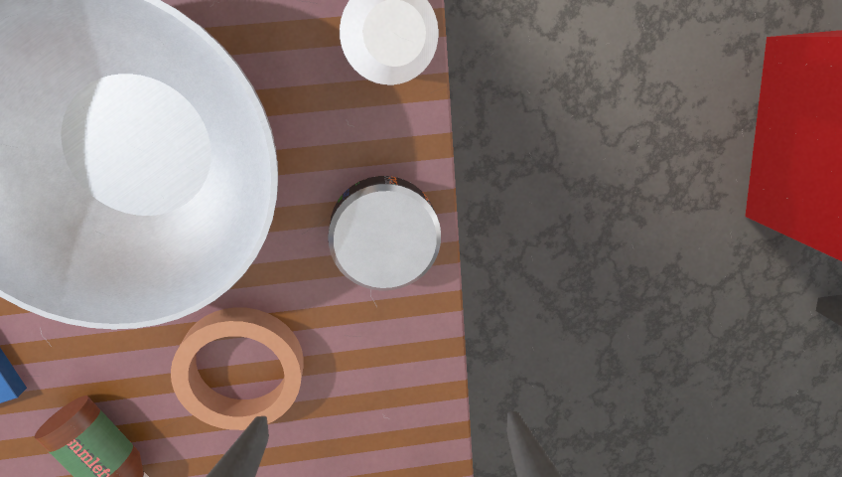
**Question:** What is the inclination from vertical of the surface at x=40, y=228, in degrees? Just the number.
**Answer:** 44

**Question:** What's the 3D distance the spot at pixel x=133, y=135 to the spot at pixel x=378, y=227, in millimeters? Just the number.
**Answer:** 188

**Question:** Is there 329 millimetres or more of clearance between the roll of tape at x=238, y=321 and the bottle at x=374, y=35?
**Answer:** nope

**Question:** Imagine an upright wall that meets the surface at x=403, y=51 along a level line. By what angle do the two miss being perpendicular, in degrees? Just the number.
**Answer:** 0

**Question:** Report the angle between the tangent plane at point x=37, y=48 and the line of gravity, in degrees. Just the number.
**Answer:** 44

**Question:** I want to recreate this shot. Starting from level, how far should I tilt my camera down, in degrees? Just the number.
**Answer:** 70

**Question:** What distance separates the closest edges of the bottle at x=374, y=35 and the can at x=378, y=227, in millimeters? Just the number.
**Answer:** 75

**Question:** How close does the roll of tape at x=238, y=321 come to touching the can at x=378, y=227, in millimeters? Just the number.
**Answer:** 76

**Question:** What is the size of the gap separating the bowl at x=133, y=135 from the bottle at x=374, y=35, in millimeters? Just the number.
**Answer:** 59

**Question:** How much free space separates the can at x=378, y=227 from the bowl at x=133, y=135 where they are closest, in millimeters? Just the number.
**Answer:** 49

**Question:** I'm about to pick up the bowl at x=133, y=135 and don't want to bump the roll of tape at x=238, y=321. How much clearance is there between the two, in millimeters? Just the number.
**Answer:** 48

